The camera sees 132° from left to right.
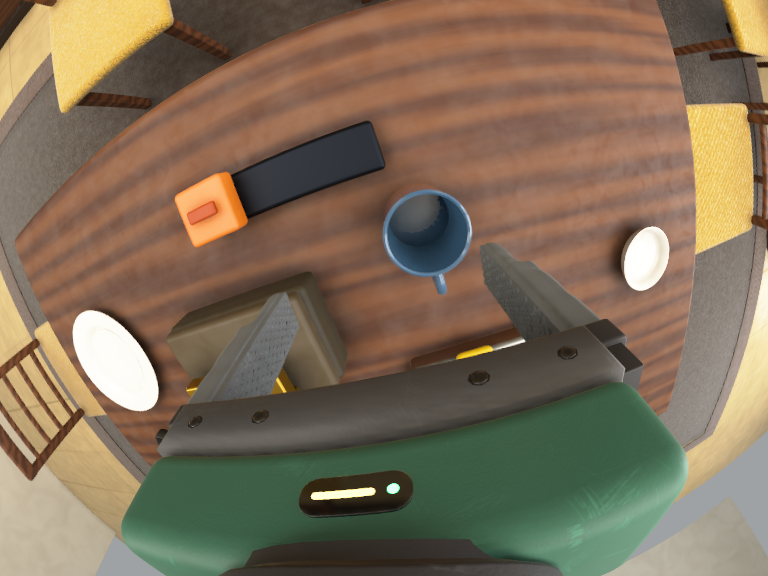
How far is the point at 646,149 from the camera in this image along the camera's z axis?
13.89 inches

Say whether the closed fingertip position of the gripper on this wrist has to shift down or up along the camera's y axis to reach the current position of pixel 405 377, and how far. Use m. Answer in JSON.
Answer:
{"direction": "down", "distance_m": 0.020}

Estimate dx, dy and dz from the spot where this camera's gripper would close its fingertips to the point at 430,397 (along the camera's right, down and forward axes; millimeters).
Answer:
(9, 22, -121)

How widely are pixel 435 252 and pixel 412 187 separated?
0.08 meters

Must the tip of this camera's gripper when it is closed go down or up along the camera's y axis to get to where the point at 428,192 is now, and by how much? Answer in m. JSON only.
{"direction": "up", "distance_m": 0.088}

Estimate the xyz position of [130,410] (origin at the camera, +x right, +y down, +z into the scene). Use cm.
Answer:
(-55.3, 26.7, 54.9)

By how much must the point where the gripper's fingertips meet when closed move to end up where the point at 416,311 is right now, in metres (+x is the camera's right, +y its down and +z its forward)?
(0.043, 0.032, 0.265)

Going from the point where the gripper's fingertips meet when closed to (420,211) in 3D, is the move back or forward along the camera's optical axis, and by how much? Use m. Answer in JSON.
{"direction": "forward", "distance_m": 0.207}

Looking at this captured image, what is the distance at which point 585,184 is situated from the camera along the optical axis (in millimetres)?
379

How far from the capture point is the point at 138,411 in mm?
548

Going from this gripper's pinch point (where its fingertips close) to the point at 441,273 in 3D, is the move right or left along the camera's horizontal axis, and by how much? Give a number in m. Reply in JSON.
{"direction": "right", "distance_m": 0.056}

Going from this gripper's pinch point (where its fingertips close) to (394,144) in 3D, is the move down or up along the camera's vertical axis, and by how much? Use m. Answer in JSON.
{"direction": "up", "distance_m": 0.168}

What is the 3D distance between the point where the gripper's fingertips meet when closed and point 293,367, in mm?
252

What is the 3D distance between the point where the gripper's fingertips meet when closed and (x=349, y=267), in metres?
0.25

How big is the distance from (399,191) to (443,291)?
4.73 inches

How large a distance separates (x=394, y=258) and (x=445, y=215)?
113mm

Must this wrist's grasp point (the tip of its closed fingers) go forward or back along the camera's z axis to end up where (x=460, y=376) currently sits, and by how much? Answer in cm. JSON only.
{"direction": "back", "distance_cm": 11.7}

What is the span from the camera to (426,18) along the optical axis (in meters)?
0.30

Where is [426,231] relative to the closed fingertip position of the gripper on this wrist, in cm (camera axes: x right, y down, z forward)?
(5.1, -6.9, 21.6)

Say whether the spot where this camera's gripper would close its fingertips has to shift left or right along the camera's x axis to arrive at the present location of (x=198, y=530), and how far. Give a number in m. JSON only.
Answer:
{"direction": "left", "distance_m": 0.033}
